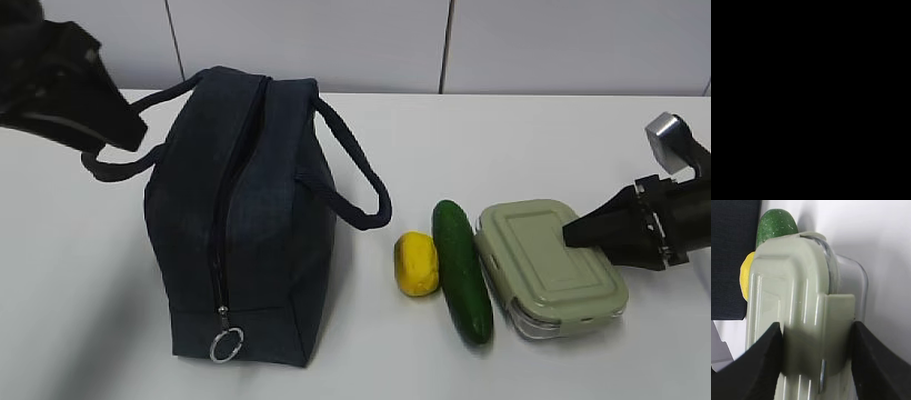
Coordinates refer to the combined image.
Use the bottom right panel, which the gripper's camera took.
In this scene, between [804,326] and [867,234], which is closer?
[804,326]

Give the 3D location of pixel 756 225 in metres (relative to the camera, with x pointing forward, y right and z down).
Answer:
(0.323, -0.086, -0.117)

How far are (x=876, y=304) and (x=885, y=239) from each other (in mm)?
43

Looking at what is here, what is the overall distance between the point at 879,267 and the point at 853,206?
54 millimetres

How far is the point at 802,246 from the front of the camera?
0.103 m

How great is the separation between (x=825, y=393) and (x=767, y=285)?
2.86 inches

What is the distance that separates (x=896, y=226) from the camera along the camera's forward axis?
123 mm

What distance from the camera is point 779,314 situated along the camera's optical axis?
120 mm

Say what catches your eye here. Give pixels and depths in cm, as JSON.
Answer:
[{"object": "box lid", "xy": [792, 292], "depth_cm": 10.3}]

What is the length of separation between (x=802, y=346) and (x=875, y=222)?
0.312 ft

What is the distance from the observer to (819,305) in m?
0.092

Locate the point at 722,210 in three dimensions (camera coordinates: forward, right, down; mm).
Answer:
(290, -125, -126)

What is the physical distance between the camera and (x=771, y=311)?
0.423ft

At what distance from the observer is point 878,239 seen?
0.440 feet

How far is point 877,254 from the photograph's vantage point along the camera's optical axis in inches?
5.33

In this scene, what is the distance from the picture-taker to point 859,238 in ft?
0.484

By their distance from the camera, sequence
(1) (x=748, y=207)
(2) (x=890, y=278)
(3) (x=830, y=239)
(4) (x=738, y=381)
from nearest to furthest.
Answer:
(4) (x=738, y=381)
(2) (x=890, y=278)
(3) (x=830, y=239)
(1) (x=748, y=207)

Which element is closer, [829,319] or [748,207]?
[829,319]
